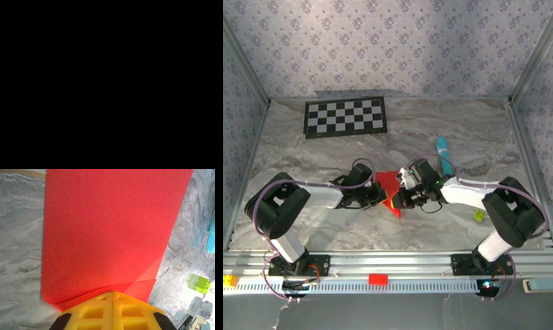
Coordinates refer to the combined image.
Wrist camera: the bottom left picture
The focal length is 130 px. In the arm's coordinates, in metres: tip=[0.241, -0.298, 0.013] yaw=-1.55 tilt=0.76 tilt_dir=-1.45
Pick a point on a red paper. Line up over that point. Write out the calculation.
Red paper: pixel (111, 229)
Spot straight below the gripper: (109, 298)
Offset right in the image ≈ 0.000 m
Offset up in the image ≈ 0.050 m
Image right, in the arm's axes = (cos(yaw), sin(yaw)) = (cos(-1.55), sin(-1.55)) = (0.021, -1.000)
Image up, in the arm's axes = (-sin(yaw), cos(yaw)) = (1.000, 0.021)
Move = offset right × image right + offset up × image up = 0.000 × (0.021, -1.000) + 0.050 × (1.000, 0.021) = (0.050, 0.001) m
Target = tip + move = (0.241, -0.298) + (0.050, 0.001) = (0.291, -0.297) m
Length of the move = √(0.050² + 0.001²) = 0.050 m
Already lined up (within 0.02 m)? 0.050 ≥ 0.02, so no
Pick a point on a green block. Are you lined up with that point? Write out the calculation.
Green block: pixel (199, 283)
Spot straight below the gripper: (109, 298)
Offset right in the image ≈ 0.300 m
Offset up in the image ≈ -0.135 m, after correcting for the viewing angle (in raw pixels, the point is above the landing spot)
Image right, in the arm's axes = (cos(yaw), sin(yaw)) = (cos(-1.55), sin(-1.55)) = (0.021, -1.000)
Image up, in the arm's axes = (-sin(yaw), cos(yaw)) = (1.000, 0.021)
Move = offset right × image right + offset up × image up = 0.300 × (0.021, -1.000) + (-0.135) × (1.000, 0.021) = (-0.129, -0.303) m
Target = tip + move = (0.241, -0.298) + (-0.129, -0.303) = (0.112, -0.601) m
Length of the move = √((-0.129)² + (-0.303)²) = 0.329 m
Lined up (within 0.02 m)? 0.329 ≥ 0.02, so no
